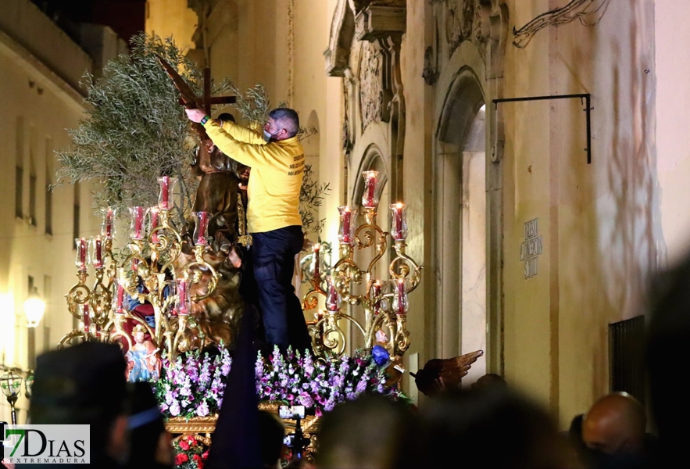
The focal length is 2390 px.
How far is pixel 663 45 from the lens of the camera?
14.4m

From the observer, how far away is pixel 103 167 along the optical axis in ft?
83.3

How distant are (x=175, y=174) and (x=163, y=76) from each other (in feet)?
4.07

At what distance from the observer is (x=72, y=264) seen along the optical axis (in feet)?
172

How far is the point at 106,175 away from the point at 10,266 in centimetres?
1946

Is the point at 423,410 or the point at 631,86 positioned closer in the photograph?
the point at 423,410

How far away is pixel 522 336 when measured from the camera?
19.1 m

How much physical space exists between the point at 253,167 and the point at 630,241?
8.44ft

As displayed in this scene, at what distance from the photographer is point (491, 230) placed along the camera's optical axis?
67.9 feet

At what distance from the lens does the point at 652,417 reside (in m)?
4.50

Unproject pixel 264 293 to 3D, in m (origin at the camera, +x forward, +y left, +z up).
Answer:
(16.25, 0.55, -0.40)

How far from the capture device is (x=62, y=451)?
702 centimetres

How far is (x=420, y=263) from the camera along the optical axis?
2645 cm

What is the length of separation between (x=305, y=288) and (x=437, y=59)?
14.2m

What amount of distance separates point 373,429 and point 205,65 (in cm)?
5371

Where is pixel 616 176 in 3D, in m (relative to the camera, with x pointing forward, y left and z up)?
(16.02, -1.82, 0.39)

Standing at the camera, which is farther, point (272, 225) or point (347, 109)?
point (347, 109)

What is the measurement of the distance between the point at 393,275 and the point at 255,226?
102 centimetres

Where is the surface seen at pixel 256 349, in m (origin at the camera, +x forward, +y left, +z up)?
(15.77, 0.58, -0.75)

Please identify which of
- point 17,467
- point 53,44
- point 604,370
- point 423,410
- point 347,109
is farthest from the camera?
point 53,44

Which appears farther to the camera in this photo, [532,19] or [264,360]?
[532,19]

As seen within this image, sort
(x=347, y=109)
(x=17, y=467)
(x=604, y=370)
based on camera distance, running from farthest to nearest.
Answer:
(x=347, y=109) > (x=604, y=370) > (x=17, y=467)

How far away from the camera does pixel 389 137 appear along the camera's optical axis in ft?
97.9
